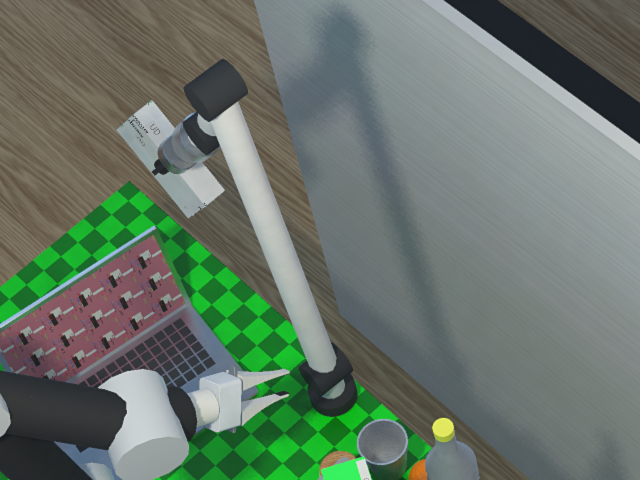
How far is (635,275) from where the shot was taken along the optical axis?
3.165 meters

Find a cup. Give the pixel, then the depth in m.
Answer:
(384, 448), 3.321 m

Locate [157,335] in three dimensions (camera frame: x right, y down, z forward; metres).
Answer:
(-0.269, 0.158, 3.495)

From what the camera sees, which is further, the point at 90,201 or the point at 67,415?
the point at 90,201

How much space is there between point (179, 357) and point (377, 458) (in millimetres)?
383

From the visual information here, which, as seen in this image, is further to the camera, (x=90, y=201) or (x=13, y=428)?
(x=90, y=201)

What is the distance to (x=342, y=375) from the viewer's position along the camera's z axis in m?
3.308

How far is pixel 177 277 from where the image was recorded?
136.51 inches

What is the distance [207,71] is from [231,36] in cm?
223.1

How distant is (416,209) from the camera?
3724mm

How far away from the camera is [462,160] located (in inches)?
133.76

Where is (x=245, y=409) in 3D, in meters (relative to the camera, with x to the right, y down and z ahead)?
(-0.108, 0.247, 3.066)

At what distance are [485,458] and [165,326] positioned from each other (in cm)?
105.3

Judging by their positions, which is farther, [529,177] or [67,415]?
[529,177]

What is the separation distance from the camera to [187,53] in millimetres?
5006

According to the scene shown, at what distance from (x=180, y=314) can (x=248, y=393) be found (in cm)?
19.8

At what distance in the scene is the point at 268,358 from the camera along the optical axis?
3455mm

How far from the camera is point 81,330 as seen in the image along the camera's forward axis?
341.7 cm
